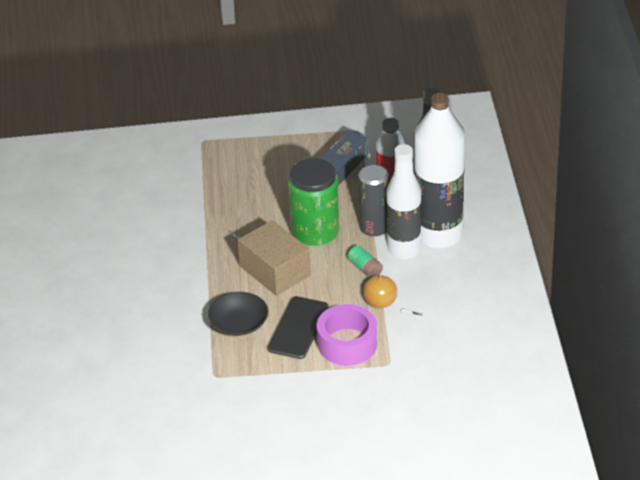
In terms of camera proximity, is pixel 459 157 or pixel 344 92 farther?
pixel 344 92

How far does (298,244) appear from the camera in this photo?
4136 mm

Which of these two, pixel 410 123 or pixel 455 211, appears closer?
pixel 455 211

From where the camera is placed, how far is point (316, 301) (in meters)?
4.110

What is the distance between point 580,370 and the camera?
4.689m

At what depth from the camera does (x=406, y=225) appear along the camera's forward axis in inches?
163.14

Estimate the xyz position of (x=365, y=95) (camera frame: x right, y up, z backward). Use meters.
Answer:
(0.115, 0.367, -5.908)

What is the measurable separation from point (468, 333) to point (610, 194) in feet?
1.279

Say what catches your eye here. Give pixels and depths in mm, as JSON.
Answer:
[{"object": "bowl", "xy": [238, 313], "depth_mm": 4099}, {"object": "bottle", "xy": [440, 174], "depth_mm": 4100}]

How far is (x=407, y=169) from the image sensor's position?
4077 mm

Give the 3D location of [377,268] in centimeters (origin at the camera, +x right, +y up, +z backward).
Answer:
(10.2, -5.1, -415.0)

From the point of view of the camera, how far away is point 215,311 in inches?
160.92

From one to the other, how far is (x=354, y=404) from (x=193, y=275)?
43.5 cm

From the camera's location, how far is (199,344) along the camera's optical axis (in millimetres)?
4050

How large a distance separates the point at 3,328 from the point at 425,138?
2.666ft

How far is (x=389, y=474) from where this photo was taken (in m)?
3.814

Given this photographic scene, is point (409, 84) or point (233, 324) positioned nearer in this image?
point (233, 324)

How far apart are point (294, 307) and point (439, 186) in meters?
0.334
